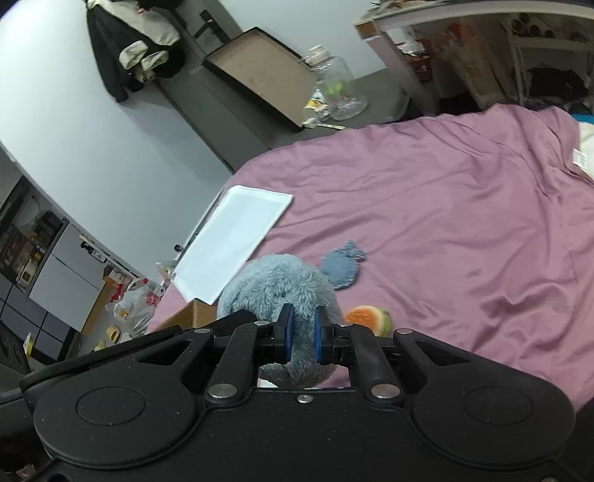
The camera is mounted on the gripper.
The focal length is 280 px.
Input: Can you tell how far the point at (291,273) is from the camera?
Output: 6.1 in
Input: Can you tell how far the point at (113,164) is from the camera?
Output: 48.4 in
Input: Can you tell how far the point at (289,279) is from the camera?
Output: 6.0 in
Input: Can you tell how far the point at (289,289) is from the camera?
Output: 5.9 in
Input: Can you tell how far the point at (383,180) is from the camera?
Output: 17.7 in
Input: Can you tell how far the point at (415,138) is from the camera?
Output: 17.5 in
